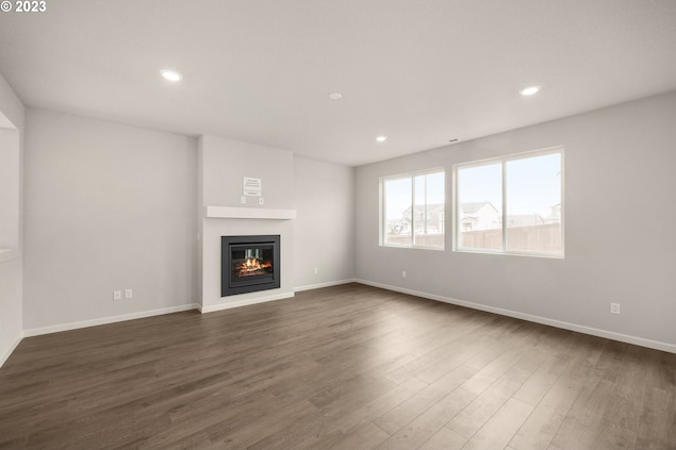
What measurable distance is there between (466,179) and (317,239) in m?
3.06

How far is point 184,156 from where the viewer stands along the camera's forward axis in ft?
14.8

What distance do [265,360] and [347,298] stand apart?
2545 millimetres

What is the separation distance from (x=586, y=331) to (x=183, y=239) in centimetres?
557

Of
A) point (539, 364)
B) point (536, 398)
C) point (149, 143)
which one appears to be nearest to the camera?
point (536, 398)

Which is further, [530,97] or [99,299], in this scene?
[99,299]

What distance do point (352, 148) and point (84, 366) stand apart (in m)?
4.49

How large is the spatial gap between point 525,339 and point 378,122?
10.4 feet

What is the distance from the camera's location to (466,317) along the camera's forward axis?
4.10 meters

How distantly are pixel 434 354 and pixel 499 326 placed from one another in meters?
1.40

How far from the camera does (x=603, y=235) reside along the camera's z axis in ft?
11.1

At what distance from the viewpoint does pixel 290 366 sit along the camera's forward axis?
2.67 m

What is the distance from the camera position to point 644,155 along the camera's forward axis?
3.13 m

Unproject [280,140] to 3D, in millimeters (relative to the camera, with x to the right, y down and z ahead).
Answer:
(-939, -1370, 4730)

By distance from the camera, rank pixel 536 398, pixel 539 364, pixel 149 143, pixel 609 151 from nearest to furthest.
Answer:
pixel 536 398, pixel 539 364, pixel 609 151, pixel 149 143

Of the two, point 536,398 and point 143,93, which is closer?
point 536,398

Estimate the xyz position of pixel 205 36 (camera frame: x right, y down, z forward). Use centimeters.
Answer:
(-97, -139, 213)

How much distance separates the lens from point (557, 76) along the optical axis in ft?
8.74

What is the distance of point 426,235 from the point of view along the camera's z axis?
213 inches

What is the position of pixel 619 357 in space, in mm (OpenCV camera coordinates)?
(2762, 1309, 2852)

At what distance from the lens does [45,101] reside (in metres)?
3.25

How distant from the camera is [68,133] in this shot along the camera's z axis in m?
3.63
